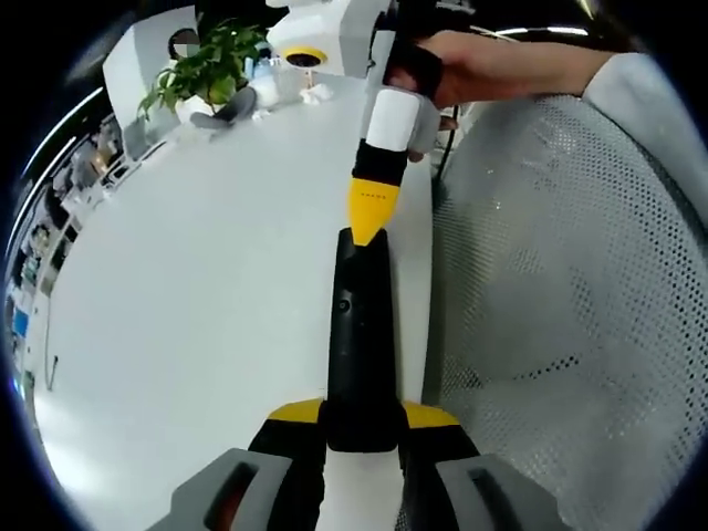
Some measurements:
A string stretched from the spot at pixel <372, 480> to the spot at pixel <472, 200> would measure 0.216m.
In the real scene, the spot at pixel <272, 237> and the spot at pixel <227, 210> are separated by 0.087m, point to point.
A straight line from the spot at pixel <318, 106> to the spot at pixel <186, 230> would be 0.389m long.
